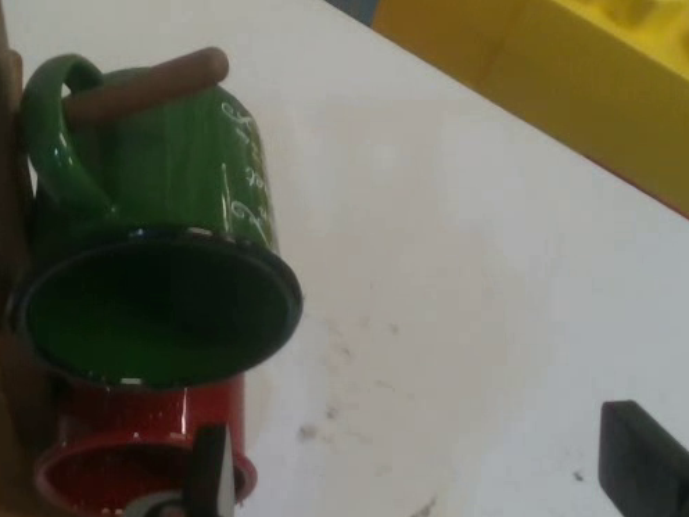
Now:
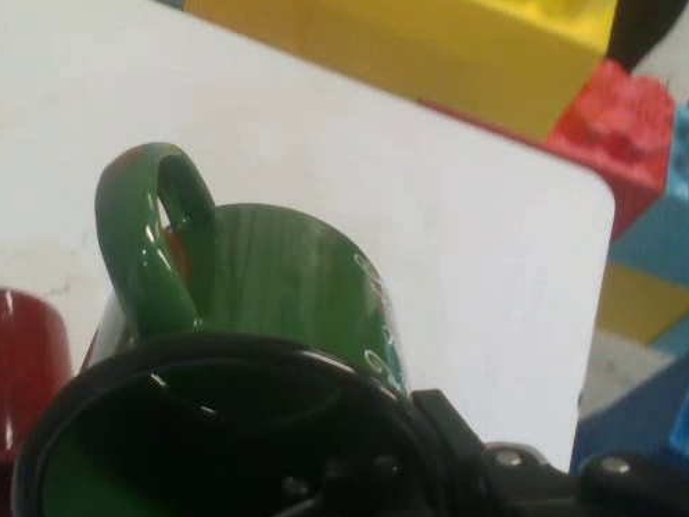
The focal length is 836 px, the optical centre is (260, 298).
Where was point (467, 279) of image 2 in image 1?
[630, 363]
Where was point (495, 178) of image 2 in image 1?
[676, 266]
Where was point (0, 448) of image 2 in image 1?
[179, 434]
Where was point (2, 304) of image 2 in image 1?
hidden
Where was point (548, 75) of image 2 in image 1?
out of view
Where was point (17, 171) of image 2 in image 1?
hidden
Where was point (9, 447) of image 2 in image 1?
[186, 434]
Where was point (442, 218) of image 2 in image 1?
[614, 296]
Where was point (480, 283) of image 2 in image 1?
[643, 370]
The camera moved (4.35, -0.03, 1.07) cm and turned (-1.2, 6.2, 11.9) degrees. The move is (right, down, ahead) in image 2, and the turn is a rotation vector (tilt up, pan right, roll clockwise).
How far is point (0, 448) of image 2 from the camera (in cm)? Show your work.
In image 1: (179, 434)
Lens distortion: small
Corrected for the turn = (179, 434) rotated by (1.2, -6.2, -11.9) degrees = (116, 441)
Shift in x = 116 - 0 = 116 px
Pixels from centre = 116 - 260 = -144 px
Depth = (focal length * move right - pixels from centre * move ahead) / shift = (836 * 4.35 - (-144) * 1.07) / 116 = (3636.6 - (-154.08)) / 116 = 3790.68 / 116 = 32.7 cm
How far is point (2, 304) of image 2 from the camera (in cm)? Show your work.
In image 1: hidden, so can't triangulate
Depth by eye ~ 37.8 cm
